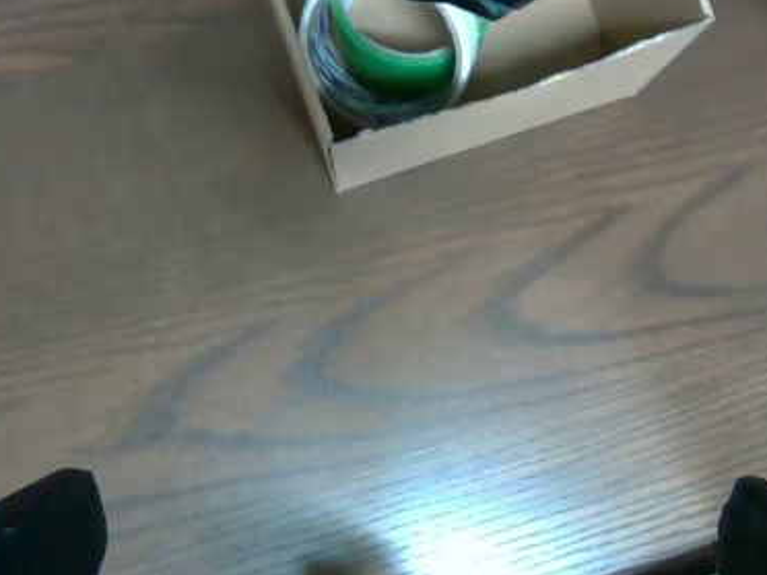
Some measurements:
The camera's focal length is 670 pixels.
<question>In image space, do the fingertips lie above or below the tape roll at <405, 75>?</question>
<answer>The fingertips appear below the tape roll at <405, 75> in the picture.</answer>
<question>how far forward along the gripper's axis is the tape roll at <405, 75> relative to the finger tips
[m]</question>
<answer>About 0.311 m, forward only.</answer>
